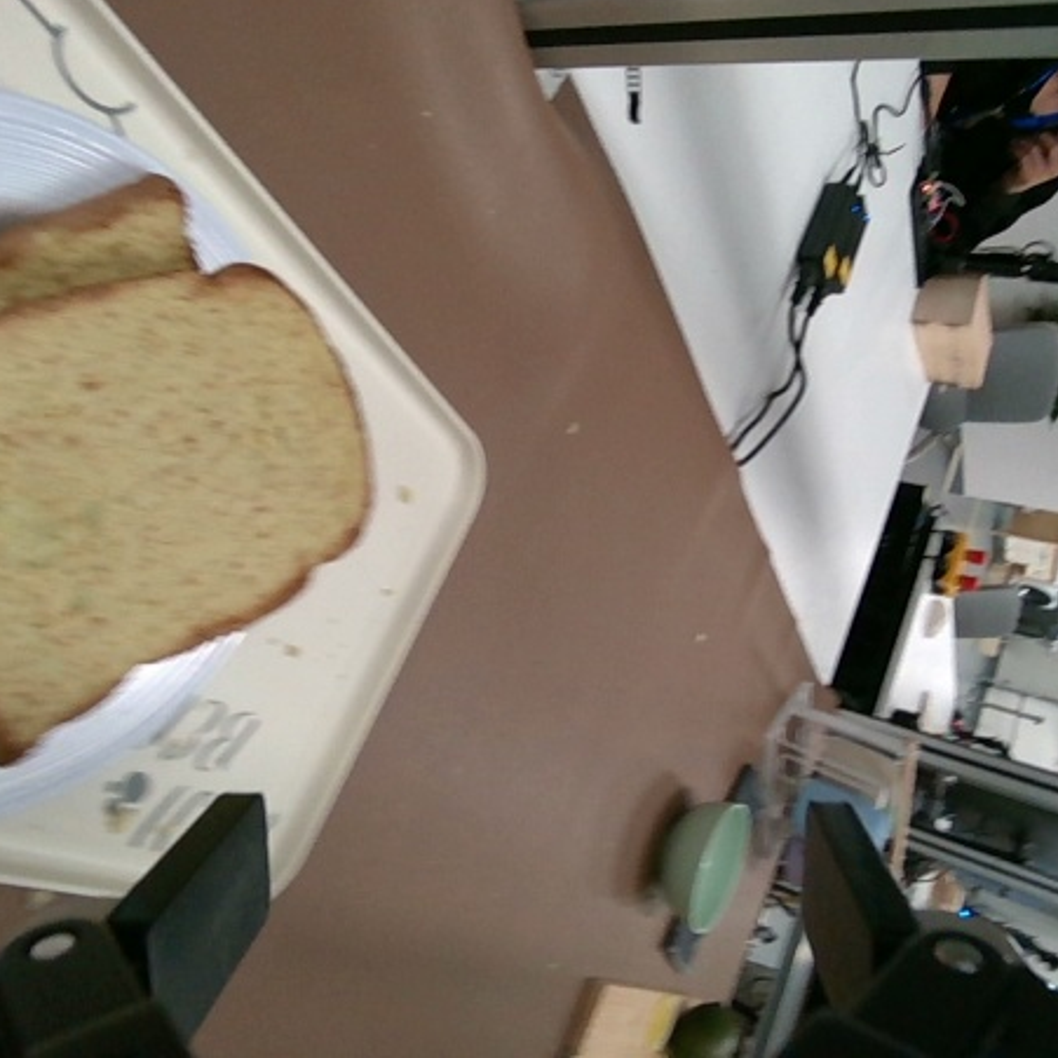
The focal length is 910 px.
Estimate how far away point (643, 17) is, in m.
0.44
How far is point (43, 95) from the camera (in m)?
0.29
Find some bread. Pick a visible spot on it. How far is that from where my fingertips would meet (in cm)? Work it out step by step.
Where the fingertips would meet: pixel (539, 849), depth ~ 16.4 cm
Bread: pixel (97, 477), depth ~ 25.8 cm
Ahead = object depth - fingertip depth = 25.8 - 16.4 = 9.4 cm
Right of the fingertips ~ -13.2 cm
Down from the fingertips ~ -7.0 cm
Straight-line distance = sqrt(ahead**2 + right**2 + down**2) = sqrt(9.4**2 + (-13.2)**2 + (-7.0)**2) = 17.7 cm
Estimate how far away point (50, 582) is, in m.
0.25
